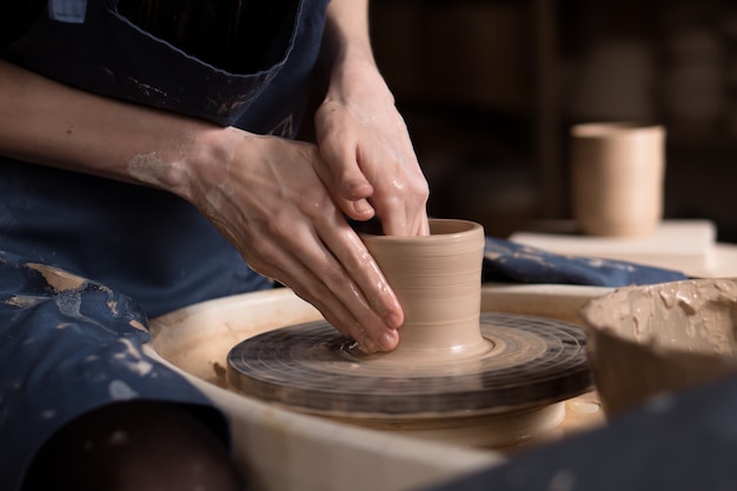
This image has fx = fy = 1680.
distance from camera to the beige ceramic cup seen at x=436, y=289? (in cm)
Answer:
113.4 cm
Before I go further, how long is the pottery wheel? (in cm)
Answer:
23.9 cm
How long do you think the beige ceramic cup seen at x=436, y=289 is? (in cm)
Answer:
9.4 cm
The beige ceramic cup seen at x=436, y=289 to the pottery wheel seen at x=422, y=386, how far? (in cm)
Answer:
8.3 cm
